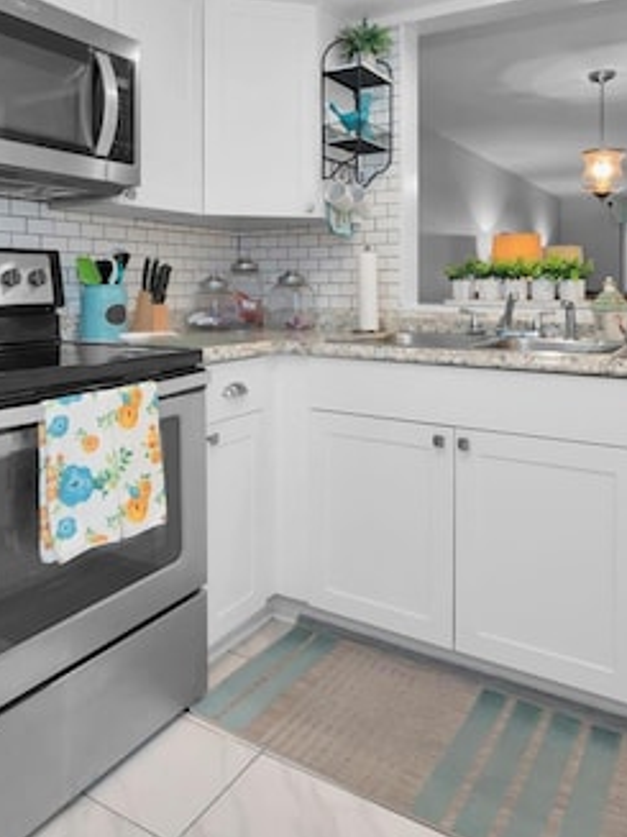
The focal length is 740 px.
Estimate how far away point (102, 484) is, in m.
1.539
